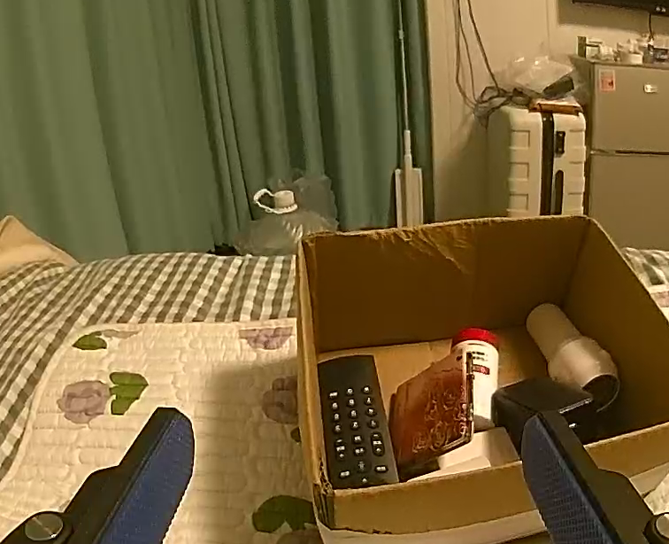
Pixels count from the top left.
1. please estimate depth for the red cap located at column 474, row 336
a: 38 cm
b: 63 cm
a
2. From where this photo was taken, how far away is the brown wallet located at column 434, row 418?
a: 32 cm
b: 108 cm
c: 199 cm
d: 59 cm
a
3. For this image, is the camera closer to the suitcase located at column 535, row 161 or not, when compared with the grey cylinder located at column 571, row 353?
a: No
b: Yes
a
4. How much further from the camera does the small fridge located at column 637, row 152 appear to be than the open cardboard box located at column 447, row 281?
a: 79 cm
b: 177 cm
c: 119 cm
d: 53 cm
c
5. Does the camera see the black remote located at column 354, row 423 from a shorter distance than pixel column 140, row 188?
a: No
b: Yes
b
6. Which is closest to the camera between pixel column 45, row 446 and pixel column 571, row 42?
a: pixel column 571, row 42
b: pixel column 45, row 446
b
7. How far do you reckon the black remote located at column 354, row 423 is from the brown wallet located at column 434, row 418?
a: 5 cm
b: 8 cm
a
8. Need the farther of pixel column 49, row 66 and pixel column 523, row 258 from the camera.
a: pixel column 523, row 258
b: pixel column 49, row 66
b
